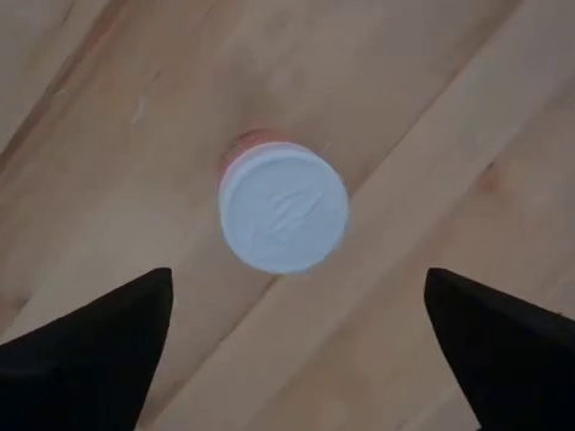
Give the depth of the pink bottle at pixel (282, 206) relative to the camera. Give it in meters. 0.119
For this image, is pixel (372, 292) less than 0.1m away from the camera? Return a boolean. False
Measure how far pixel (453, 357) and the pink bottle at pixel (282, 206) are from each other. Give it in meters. 0.060
